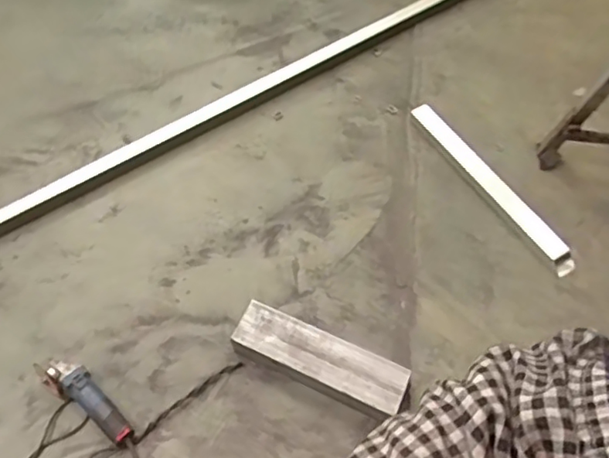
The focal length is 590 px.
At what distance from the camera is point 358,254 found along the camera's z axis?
5.226ft

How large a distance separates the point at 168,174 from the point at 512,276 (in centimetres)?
100.0

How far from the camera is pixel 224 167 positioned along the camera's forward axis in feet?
5.740

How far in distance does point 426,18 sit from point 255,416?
1.552 meters

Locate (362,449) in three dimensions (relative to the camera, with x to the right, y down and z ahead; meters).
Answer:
(0.029, 0.112, 0.299)

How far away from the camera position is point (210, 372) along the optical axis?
4.742 ft

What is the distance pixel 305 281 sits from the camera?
1.565 metres

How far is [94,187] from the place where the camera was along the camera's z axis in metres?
1.755

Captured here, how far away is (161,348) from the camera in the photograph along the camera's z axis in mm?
1451

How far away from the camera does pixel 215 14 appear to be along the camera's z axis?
2.128 metres

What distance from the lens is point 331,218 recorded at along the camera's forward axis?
5.488ft

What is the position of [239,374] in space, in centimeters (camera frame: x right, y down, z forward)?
(-15.7, 35.2, 142.9)

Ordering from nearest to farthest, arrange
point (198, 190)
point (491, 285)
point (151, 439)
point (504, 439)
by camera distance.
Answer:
point (504, 439) < point (151, 439) < point (491, 285) < point (198, 190)

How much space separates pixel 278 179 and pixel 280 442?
761 millimetres

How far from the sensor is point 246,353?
1.420 m

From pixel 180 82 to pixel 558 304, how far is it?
1.342 meters

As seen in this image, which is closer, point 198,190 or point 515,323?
point 515,323

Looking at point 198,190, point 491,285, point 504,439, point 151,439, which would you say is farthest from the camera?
point 198,190

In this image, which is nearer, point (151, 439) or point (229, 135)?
point (151, 439)

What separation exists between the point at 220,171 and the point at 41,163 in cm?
61.2

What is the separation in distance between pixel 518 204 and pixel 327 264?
546 millimetres

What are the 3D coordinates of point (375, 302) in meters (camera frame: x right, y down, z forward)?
(0.182, 0.188, 1.512)

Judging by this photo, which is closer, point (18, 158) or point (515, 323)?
point (515, 323)
